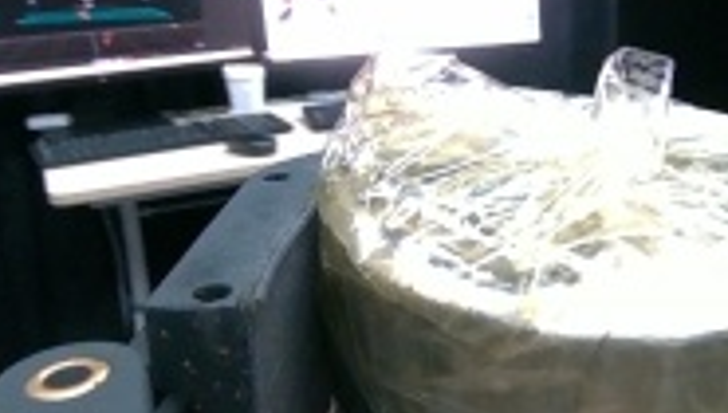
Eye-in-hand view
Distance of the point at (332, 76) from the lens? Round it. about 215 centimetres
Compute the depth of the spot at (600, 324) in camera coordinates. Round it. about 7 centimetres
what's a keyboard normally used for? it's used for typing text and commands into a computer.
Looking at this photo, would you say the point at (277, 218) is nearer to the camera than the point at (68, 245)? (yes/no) yes
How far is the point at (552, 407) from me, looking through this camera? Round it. about 7 centimetres
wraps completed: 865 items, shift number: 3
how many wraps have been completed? 865 items have been wrapped so far.
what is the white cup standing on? the white desk
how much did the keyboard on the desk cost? i can't tell what the keyboard cost from a photo.
